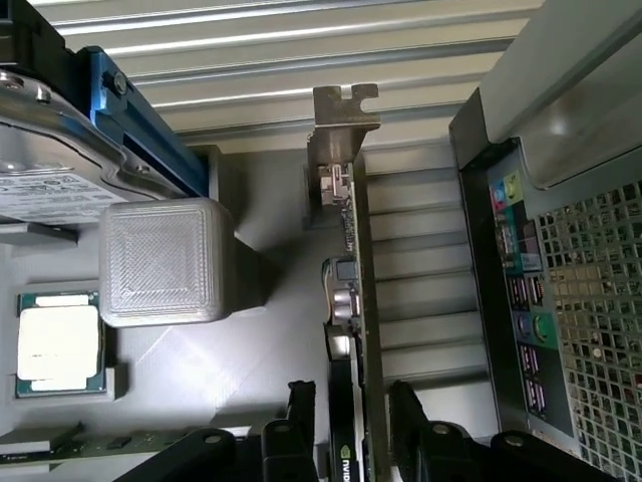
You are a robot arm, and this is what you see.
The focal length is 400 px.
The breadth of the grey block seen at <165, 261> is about 3.0 cm.
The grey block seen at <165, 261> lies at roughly 8.7 cm from the camera.
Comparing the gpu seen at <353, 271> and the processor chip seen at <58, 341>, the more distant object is the processor chip.
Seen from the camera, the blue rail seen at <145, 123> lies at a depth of 13.2 cm.
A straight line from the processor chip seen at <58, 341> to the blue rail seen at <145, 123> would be 14.2 cm long.
